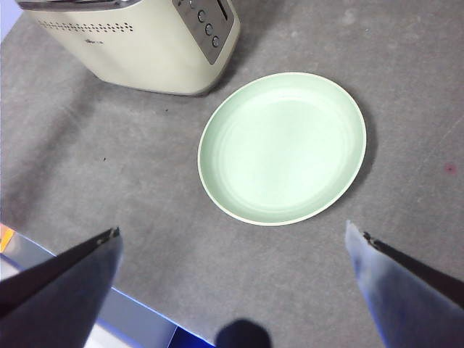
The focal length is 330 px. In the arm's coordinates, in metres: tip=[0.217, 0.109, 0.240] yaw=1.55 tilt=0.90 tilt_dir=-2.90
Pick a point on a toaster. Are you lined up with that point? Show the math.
Toaster: at (167, 46)
Spot straight below the gripper: (307, 303)
Error right in the image ≈ -0.122 m
Error up in the image ≈ 0.269 m
Image right, in the arm's axes = (cos(yaw), sin(yaw)) = (cos(1.55), sin(1.55)) = (0.021, 1.000)
Image up, in the arm's axes = (-sin(yaw), cos(yaw)) = (-1.000, 0.021)
Move = error right * image right + error up * image up = -0.122 * (0.021, 1.000) + 0.269 * (-1.000, 0.021) = (-0.272, -0.116) m
Target = tip + move = (0.217, 0.109) + (-0.272, -0.116) = (-0.055, -0.007) m
Distance to move = sqrt((-0.272)^2 + (-0.116)^2) = 0.296 m
Lined up (within 0.02 m)? 0.296 >= 0.02, so no
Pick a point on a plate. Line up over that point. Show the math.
Plate: at (283, 146)
Spot straight below the gripper: (307, 303)
Error right in the image ≈ -0.011 m
Error up in the image ≈ 0.174 m
Image right, in the arm's axes = (cos(yaw), sin(yaw)) = (cos(1.55), sin(1.55)) = (0.021, 1.000)
Image up, in the arm's axes = (-sin(yaw), cos(yaw)) = (-1.000, 0.021)
Move = error right * image right + error up * image up = -0.011 * (0.021, 1.000) + 0.174 * (-1.000, 0.021) = (-0.174, -0.007) m
Target = tip + move = (0.217, 0.109) + (-0.174, -0.007) = (0.043, 0.102) m
Distance to move = sqrt((-0.174)^2 + (-0.007)^2) = 0.174 m
Already lined up (within 0.02 m)? 0.174 >= 0.02, so no
